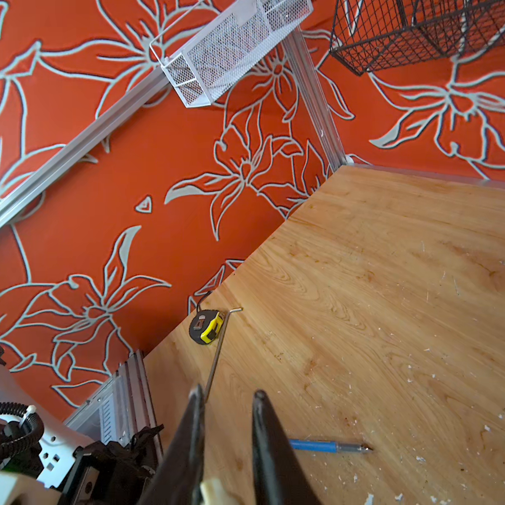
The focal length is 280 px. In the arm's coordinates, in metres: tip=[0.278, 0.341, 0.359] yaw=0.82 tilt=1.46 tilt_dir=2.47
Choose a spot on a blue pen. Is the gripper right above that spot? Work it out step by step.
Blue pen: pixel (314, 446)
Going straight down, the gripper lands: below the image
Error right in the image ~ -0.072 m
Error up in the image ~ 0.114 m
Image right, in the arm's axes = (cos(yaw), sin(yaw)) = (cos(0.82), sin(0.82)) = (0.682, 0.731)
Image up, in the arm's axes = (-sin(yaw), cos(yaw)) = (-0.731, 0.682)
Move = error right * image right + error up * image up = -0.072 * (0.682, 0.731) + 0.114 * (-0.731, 0.682) = (-0.132, 0.025) m
New position = tip + move = (0.278, 0.341) + (-0.132, 0.025) = (0.146, 0.366) m
Distance to move = sqrt((-0.132)**2 + 0.025**2) = 0.134 m
Lined up (within 0.02 m)? 0.134 >= 0.02, so no
